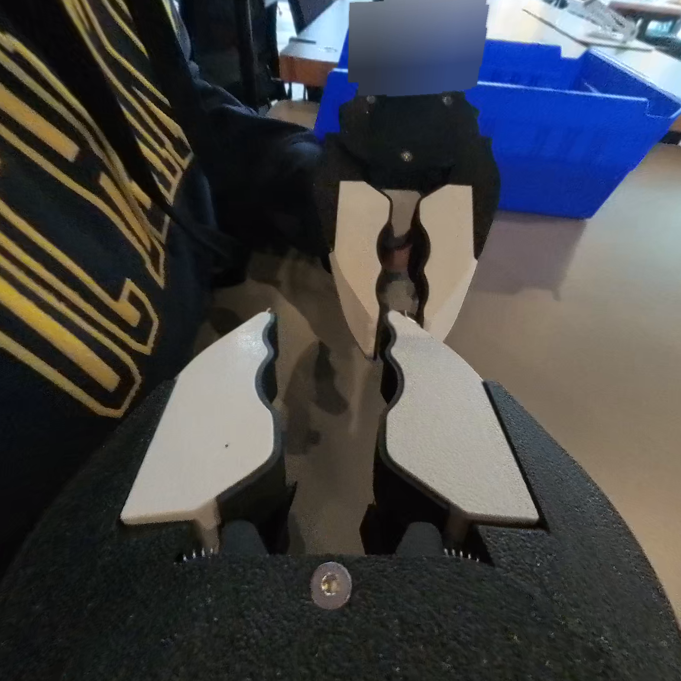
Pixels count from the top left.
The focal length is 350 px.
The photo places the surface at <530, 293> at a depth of 27.9 cm.
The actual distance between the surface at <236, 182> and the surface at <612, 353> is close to 28.7 cm.
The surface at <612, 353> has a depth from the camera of 24.2 cm.
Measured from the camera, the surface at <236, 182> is 25.0 cm away.
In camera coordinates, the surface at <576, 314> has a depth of 26.6 cm.
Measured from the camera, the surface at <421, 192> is 19.7 cm away.
